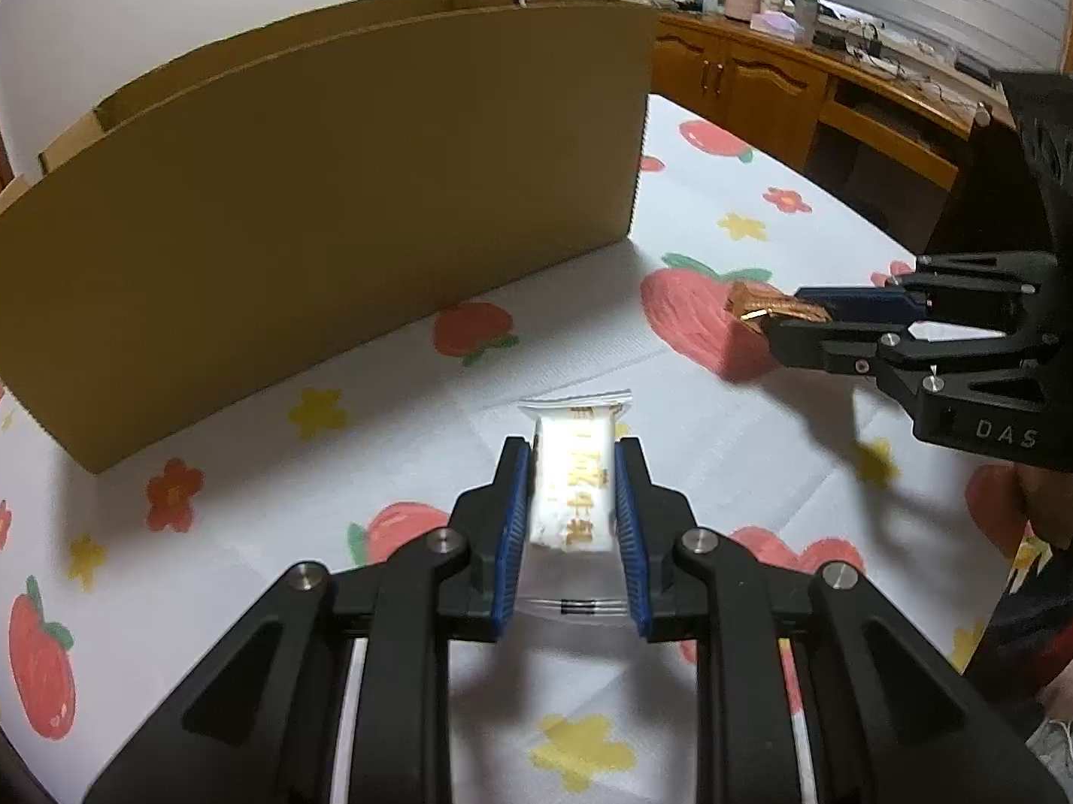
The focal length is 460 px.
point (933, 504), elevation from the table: 0.0 inches.
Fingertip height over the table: 0.8 inches.
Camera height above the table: 5.5 inches.
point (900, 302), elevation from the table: 1.8 inches.
